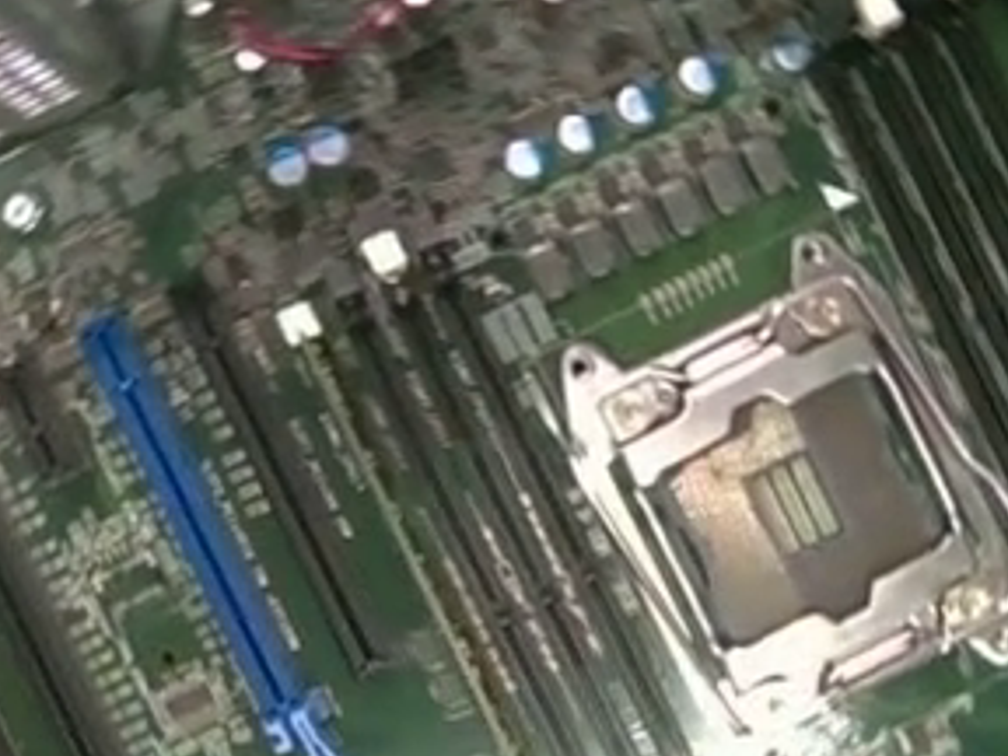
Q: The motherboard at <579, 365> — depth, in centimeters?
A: It's roughly 30.0 centimeters from the lens.
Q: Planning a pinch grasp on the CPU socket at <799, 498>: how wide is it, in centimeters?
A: 7.6 centimeters
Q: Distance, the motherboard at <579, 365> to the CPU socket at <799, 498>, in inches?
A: The distance is about 2.2 inches.
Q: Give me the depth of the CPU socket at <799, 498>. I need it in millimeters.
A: 299 millimeters, roughly.
